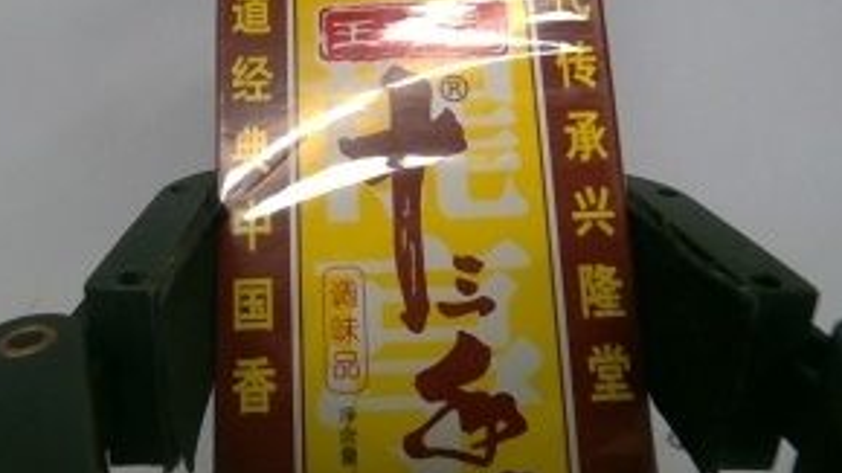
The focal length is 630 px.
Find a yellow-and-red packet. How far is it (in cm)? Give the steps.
Position in the image: (431, 401)
Opposite edges: (222, 179), (622, 179)
Size in pixels = 622 - 222 = 400 px
True size ≈ 5.2 cm
Depth = focal length * true size / size in pixels = 630 * 5.2 / 400 = 8.2 cm
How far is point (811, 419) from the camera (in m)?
0.062
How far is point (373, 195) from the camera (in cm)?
8.1
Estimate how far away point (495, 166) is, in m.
0.081
